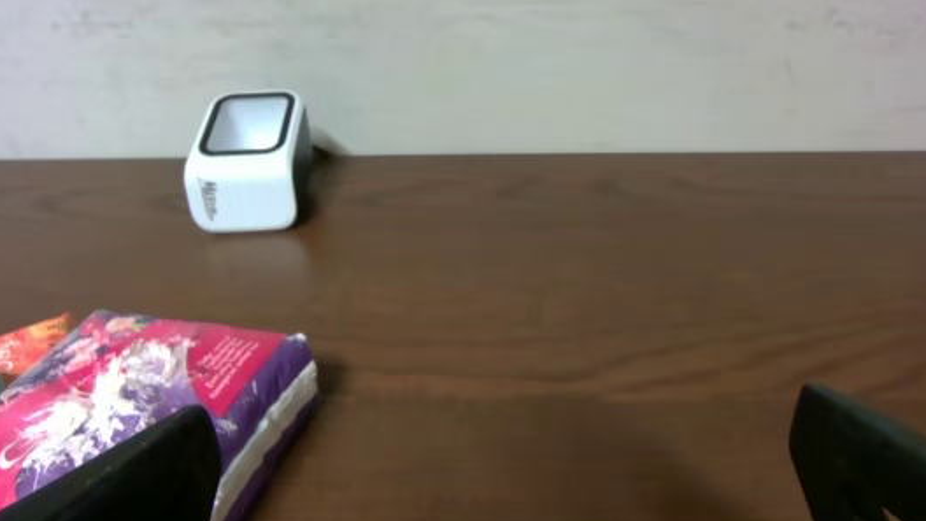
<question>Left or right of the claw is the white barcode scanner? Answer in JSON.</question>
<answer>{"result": "left"}</answer>
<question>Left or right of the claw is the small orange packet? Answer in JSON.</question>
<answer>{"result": "left"}</answer>
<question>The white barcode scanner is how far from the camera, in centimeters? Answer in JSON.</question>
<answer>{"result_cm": 46.5}</answer>
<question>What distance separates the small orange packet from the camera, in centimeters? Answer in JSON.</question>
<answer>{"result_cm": 31.1}</answer>
